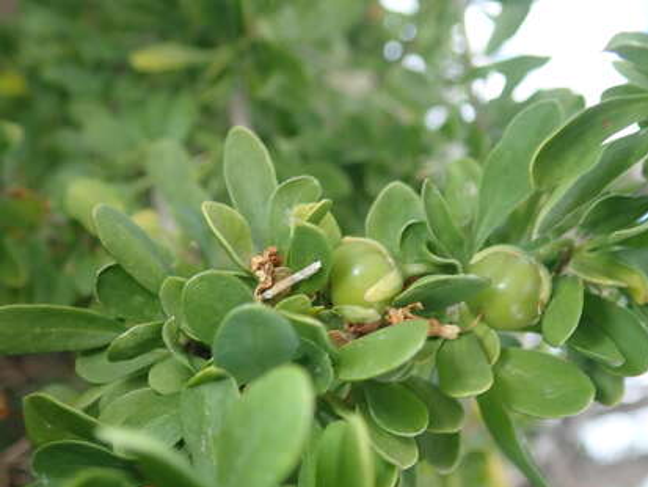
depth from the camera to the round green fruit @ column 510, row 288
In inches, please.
Roughly 4.9 in from the viewpoint.

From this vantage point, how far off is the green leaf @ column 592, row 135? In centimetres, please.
The green leaf @ column 592, row 135 sits about 12.3 cm away.

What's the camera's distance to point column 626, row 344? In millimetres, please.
Point column 626, row 344 sits about 129 mm away.

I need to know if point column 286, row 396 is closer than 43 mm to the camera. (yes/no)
No.

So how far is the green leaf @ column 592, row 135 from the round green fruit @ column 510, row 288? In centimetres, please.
Straight line: 2.1 cm.

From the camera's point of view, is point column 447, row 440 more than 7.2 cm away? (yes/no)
Yes.

